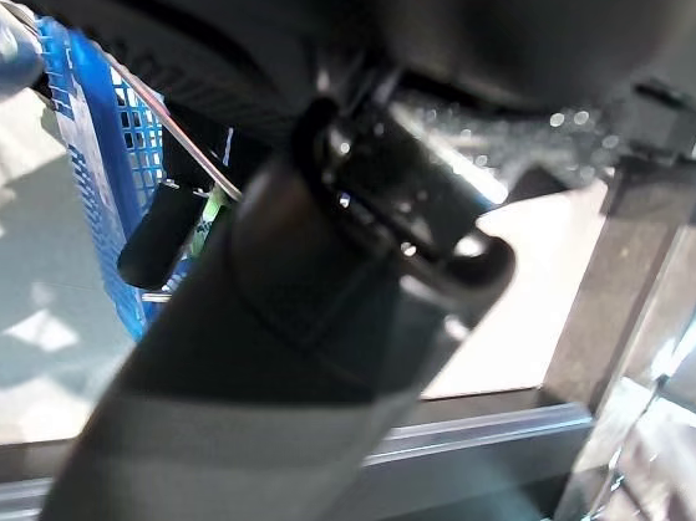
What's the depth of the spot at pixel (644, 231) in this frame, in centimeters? Around 76.2 centimeters.
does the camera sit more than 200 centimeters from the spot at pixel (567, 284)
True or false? False.
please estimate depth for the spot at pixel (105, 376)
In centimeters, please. It's roughly 52.1 centimeters from the lens.
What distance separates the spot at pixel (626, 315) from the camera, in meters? About 0.778 meters from the camera.
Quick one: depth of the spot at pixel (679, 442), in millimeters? That's 814 millimeters.
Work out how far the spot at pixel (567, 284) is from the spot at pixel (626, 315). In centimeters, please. 12.6 centimeters or so.
